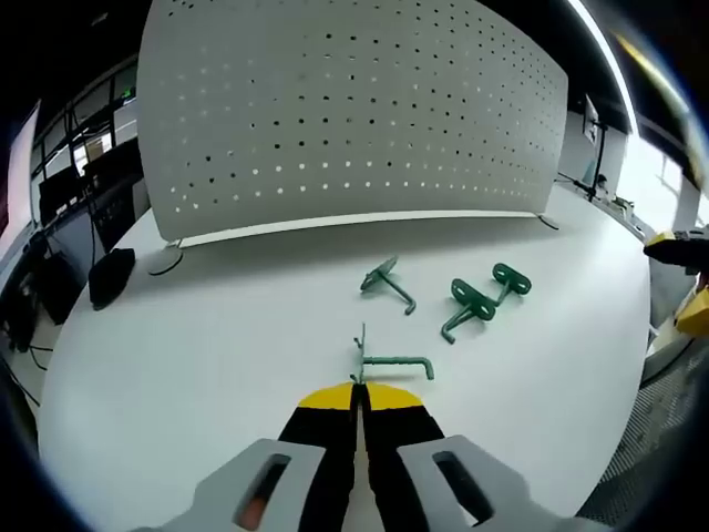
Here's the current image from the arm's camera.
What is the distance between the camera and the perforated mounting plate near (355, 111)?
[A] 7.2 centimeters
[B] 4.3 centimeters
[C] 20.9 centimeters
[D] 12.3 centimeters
C
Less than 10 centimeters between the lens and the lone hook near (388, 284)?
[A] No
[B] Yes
A
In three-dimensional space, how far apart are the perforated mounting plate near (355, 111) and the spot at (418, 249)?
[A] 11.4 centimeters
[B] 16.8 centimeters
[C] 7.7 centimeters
B
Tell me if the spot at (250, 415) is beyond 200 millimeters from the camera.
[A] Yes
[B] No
B
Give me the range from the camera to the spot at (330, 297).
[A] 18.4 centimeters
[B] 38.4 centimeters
A
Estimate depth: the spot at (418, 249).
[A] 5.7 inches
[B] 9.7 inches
B
